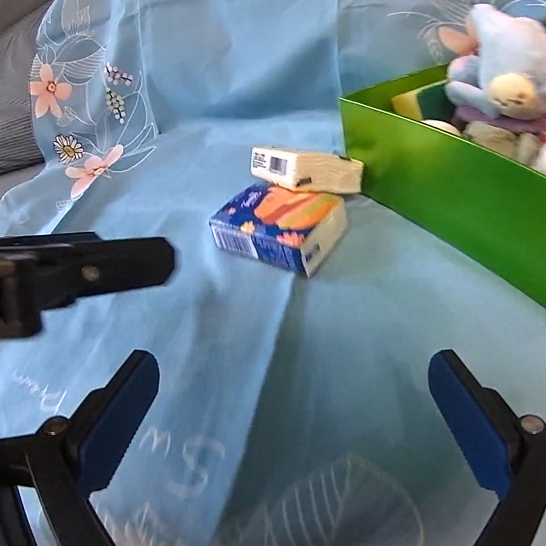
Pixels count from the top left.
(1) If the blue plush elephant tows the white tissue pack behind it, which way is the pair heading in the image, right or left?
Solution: Right.
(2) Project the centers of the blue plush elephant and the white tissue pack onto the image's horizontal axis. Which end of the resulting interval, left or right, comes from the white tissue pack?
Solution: Left.
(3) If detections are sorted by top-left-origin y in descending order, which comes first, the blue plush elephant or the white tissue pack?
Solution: The white tissue pack.
